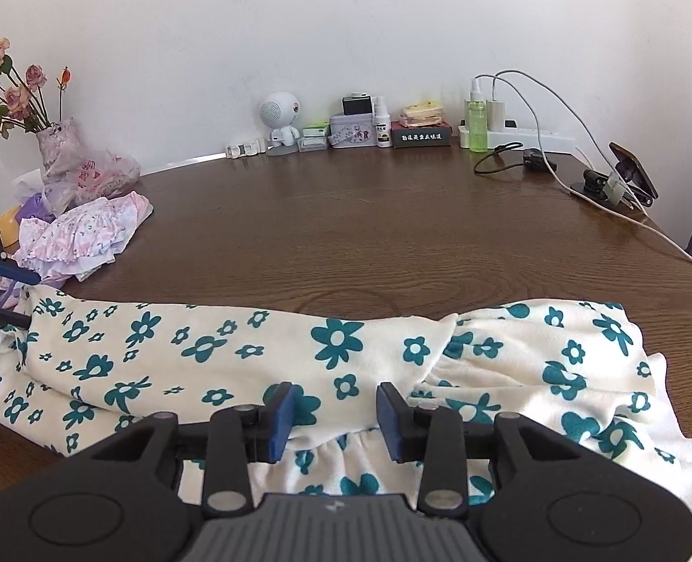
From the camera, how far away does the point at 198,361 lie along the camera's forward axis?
0.195m

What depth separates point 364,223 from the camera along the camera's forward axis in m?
0.374

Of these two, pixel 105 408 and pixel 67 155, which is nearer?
pixel 105 408

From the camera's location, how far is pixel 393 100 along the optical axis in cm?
68.5

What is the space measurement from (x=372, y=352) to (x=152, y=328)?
16.0cm

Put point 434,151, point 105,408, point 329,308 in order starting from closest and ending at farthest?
1. point 105,408
2. point 329,308
3. point 434,151

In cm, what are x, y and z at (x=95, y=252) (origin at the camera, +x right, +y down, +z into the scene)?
(-31.1, -4.1, 38.7)

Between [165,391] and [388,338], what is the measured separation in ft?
0.393

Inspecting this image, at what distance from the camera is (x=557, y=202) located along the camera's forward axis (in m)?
0.378

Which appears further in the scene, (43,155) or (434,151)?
(43,155)

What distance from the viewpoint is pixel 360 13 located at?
59.2 cm

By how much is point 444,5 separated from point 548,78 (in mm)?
250

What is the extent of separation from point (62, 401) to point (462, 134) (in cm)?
66.0

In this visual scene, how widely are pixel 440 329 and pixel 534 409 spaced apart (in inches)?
2.65

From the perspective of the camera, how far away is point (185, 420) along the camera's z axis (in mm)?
143

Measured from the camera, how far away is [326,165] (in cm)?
58.4

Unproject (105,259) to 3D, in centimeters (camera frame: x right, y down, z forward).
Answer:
(-29.3, -3.1, 38.6)

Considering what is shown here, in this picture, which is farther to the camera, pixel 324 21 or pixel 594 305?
pixel 324 21

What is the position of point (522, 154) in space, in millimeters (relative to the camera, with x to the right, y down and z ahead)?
(293, -213, 542)

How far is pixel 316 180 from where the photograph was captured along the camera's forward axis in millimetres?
525

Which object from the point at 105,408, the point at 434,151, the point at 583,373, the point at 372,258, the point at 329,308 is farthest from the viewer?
the point at 434,151

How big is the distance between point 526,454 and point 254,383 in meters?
0.123

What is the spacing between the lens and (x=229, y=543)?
4.2 centimetres
